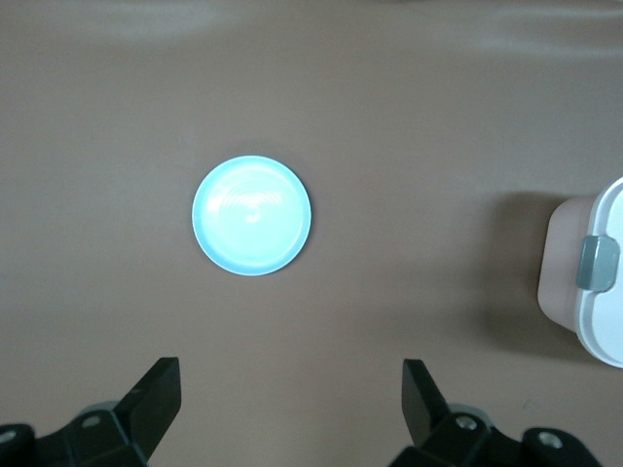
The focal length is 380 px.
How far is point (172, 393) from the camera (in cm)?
14.4
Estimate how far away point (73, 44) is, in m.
0.602
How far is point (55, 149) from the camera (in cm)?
60.8
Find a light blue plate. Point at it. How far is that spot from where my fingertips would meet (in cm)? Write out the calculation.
Where the fingertips would meet: pixel (290, 380), depth ~ 16.4 cm
Light blue plate: pixel (251, 208), depth ~ 59.6 cm
Forward = object depth - fingertip depth = 59.6 - 16.4 = 43.2 cm
Right of the fingertips ~ -8.9 cm
Down from the fingertips ~ -10.8 cm
Straight-line distance = sqrt(forward**2 + right**2 + down**2) = sqrt(43.2**2 + (-8.9)**2 + (-10.8)**2) = 45.4 cm
